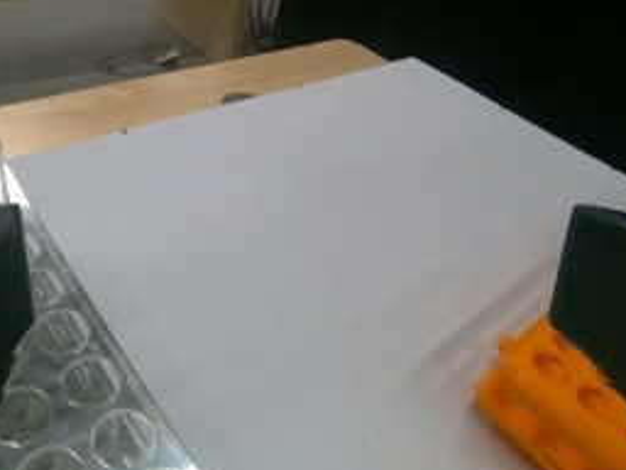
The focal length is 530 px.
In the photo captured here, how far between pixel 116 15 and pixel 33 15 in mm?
345

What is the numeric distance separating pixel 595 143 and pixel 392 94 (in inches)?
29.62

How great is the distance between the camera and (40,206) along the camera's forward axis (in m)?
0.32

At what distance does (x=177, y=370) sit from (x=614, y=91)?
1104 mm

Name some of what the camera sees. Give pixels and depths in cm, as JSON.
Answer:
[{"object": "metal rack", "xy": [84, 370], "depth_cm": 17.4}]

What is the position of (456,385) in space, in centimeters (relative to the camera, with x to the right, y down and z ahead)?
(7.7, 8.3, 31.0)

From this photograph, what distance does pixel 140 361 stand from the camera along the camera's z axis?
0.864 feet

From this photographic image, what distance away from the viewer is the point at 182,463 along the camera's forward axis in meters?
0.16

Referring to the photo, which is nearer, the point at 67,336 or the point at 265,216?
the point at 67,336

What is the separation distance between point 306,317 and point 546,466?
13.6 cm

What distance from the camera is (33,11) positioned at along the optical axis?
2.03 meters

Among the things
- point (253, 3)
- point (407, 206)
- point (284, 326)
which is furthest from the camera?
point (253, 3)

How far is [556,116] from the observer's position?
118.8 centimetres

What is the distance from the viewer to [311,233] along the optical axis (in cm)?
37.2

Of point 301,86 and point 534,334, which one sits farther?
point 301,86

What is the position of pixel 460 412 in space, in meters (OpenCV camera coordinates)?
(0.077, 0.093, 0.298)

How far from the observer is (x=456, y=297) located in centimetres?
36.4

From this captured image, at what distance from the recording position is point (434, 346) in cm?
32.8
